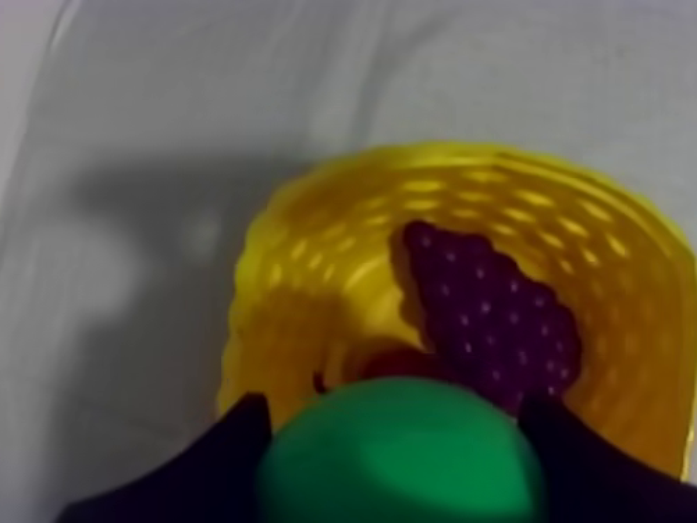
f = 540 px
Between pixel (522, 335) and the yellow basket at (610, 237), the one that lies farther from the camera is pixel (522, 335).
The camera's distance to pixel (383, 150) comes out to 22 centimetres.
Comparing how far pixel (413, 287) and pixel (31, 194) are from the camera, the farther is pixel (31, 194).
Pixel (38, 423) lies at roughly 33 centimetres from the camera.
From the look of it, pixel (258, 89) is 34 centimetres from the camera.
The camera sees pixel (630, 164) at a depth of 30 centimetres.
